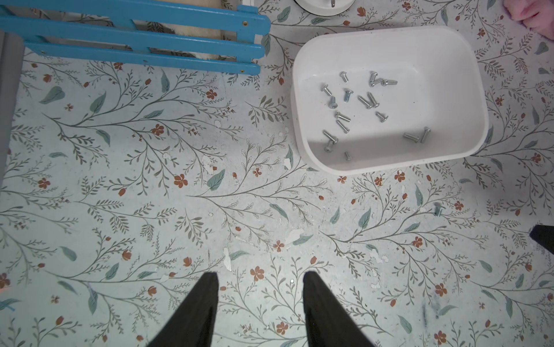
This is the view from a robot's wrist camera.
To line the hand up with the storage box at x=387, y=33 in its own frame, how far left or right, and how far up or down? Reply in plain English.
It's 15.4 centimetres right and 12.3 centimetres up in the gripper's frame.
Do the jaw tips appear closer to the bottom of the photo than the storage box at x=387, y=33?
Yes.
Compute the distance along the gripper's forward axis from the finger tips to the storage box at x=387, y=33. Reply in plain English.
22.6 centimetres or so.
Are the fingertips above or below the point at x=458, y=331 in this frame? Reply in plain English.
In the frame, the fingertips are above the point at x=458, y=331.
